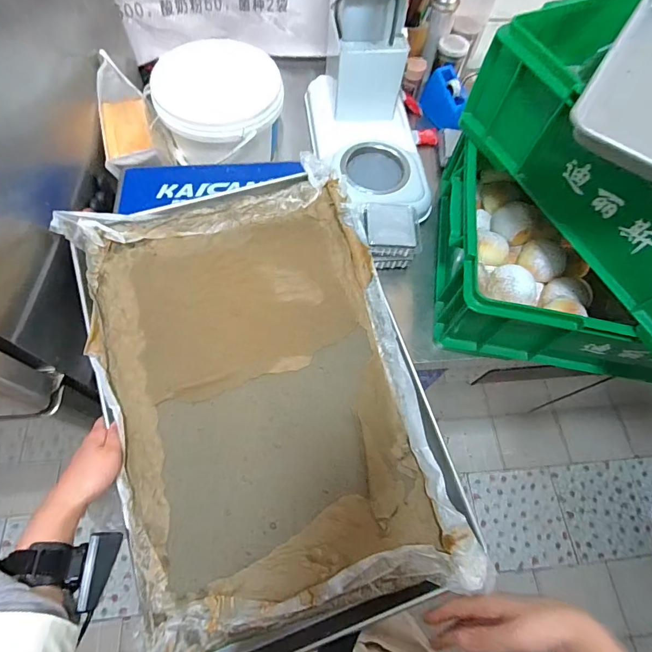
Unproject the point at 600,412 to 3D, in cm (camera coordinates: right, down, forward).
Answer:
(98.3, 31.4, 137.4)

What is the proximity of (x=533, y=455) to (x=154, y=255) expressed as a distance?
58.07 inches

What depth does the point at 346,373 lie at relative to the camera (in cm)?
50.3

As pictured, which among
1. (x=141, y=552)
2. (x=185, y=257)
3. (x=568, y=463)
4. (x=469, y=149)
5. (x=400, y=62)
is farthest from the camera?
(x=568, y=463)

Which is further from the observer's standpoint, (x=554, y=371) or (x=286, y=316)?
(x=554, y=371)

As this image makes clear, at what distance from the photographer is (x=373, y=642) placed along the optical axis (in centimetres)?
42.0

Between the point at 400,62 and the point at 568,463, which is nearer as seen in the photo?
the point at 400,62

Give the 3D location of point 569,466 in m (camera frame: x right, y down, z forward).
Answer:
(0.844, 0.490, 1.326)

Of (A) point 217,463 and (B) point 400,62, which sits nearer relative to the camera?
(A) point 217,463

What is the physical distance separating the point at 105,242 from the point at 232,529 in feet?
1.34

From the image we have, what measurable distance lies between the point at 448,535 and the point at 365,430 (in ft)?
0.48

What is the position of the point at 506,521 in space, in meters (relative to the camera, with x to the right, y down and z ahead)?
(0.583, 0.633, 1.228)

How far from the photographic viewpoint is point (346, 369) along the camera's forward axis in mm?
504

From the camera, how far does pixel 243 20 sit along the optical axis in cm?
87.7

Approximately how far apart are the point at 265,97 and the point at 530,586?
4.895ft

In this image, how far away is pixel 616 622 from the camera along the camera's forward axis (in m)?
1.13

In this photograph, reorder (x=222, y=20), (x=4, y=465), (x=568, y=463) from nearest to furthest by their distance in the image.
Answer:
(x=222, y=20), (x=4, y=465), (x=568, y=463)

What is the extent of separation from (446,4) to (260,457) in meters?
0.98

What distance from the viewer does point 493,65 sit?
22.64 inches

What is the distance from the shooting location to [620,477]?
1.31 m

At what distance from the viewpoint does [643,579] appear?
3.904ft

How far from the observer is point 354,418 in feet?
1.59

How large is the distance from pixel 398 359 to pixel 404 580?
0.26 metres
